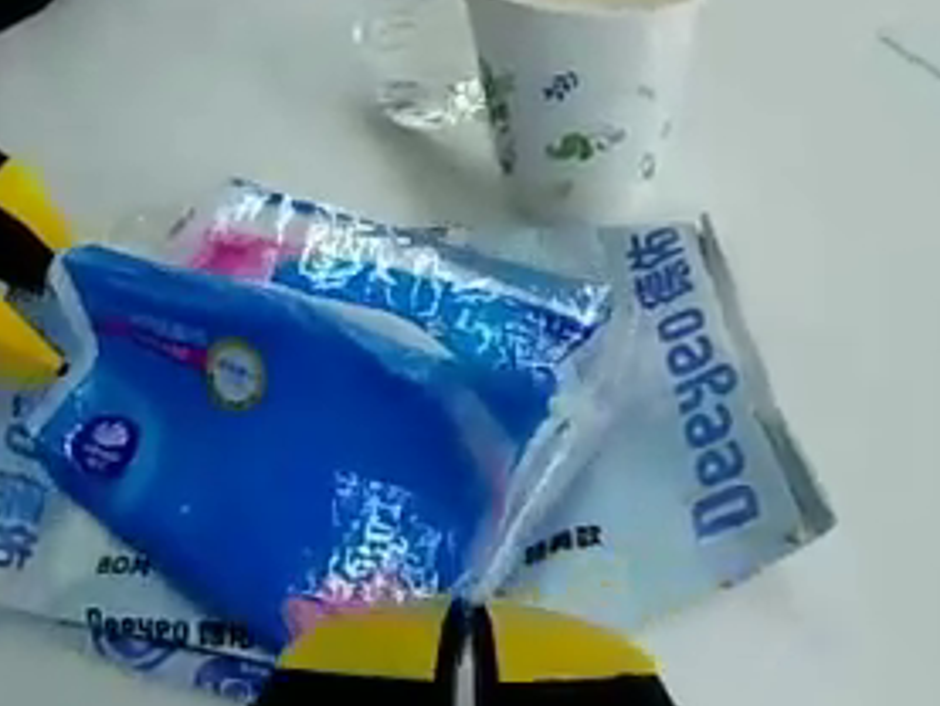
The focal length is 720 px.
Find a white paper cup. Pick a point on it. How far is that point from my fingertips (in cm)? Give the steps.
Where the fingertips would meet: at (514, 577), depth: about 12.8 cm
White paper cup: at (554, 89), depth: about 18.3 cm
Ahead = object depth - fingertip depth = 18.3 - 12.8 = 5.5 cm
Right of the fingertips: about 1.5 cm
Down from the fingertips: about -10.7 cm
Distance = sqrt(ahead^2 + right^2 + down^2) = sqrt(5.5^2 + 1.5^2 + (-10.7)^2) = 12.1 cm
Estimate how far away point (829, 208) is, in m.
0.222
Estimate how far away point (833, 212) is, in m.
0.221
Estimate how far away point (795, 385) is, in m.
0.178
